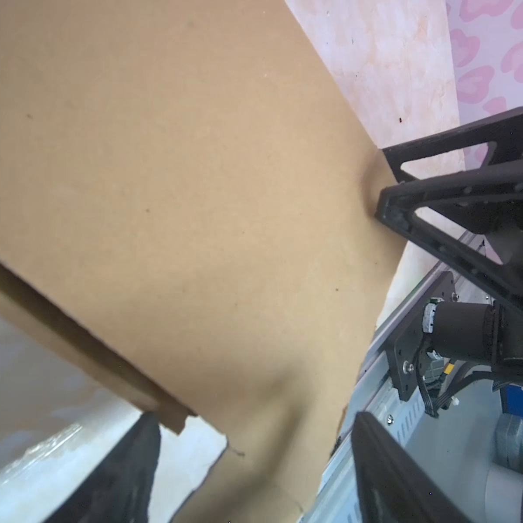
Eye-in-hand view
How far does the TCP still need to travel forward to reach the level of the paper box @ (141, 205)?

Something like 1.9 centimetres.

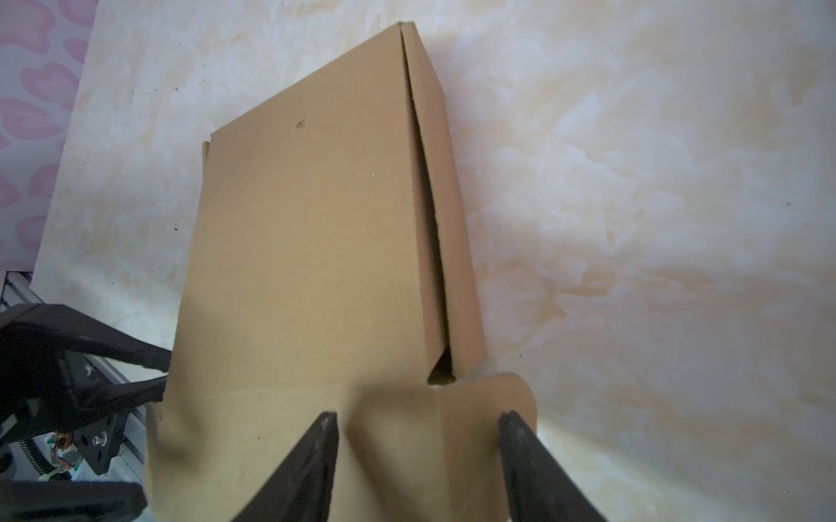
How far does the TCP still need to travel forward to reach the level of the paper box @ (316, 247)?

Something like 5.0 centimetres.

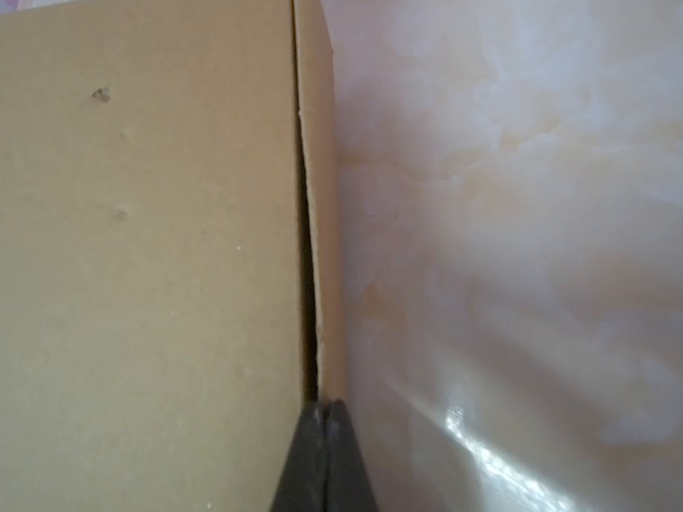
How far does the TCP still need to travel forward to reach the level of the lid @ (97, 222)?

Something like 3.8 centimetres.

